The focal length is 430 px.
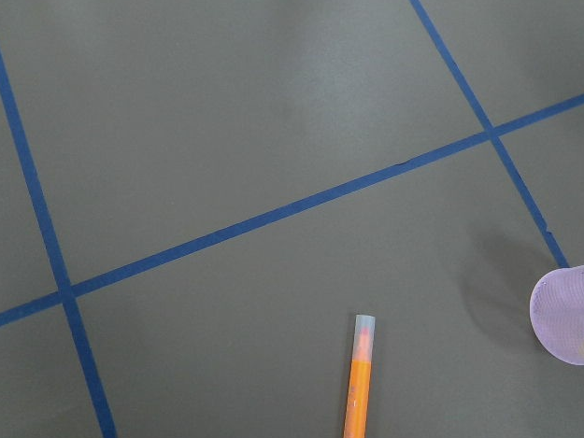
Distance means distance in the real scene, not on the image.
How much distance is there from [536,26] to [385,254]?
30.6 cm

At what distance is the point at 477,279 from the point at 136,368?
0.962ft

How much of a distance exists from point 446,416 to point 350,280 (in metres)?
0.133

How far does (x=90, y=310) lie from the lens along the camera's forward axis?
1.125 ft

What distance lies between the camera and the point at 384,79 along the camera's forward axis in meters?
0.422

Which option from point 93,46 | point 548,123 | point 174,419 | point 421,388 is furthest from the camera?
point 548,123

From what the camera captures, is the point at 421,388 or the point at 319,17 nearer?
the point at 421,388

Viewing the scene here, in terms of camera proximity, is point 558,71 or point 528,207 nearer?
point 528,207

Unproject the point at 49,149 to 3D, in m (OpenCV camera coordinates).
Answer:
(-0.208, -0.059, 0.372)

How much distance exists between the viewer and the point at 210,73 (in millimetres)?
405

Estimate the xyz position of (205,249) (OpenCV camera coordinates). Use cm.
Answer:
(-7.3, 2.6, 36.4)

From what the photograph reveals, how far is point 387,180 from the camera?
1.299ft

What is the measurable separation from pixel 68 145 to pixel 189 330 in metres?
0.190

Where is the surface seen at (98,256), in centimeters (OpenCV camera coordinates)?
(-15.8, 3.0, 35.4)

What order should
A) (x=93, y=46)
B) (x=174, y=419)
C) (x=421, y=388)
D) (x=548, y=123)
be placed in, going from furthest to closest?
1. (x=548, y=123)
2. (x=93, y=46)
3. (x=421, y=388)
4. (x=174, y=419)

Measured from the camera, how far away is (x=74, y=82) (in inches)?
15.32

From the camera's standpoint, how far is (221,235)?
36.8 cm

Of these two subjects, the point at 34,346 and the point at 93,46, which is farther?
the point at 93,46

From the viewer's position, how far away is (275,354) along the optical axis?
348mm

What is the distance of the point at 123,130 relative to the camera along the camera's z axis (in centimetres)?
38.3

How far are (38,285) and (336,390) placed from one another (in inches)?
9.89

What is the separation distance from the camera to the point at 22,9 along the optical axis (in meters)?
0.402

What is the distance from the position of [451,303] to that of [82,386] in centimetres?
30.5
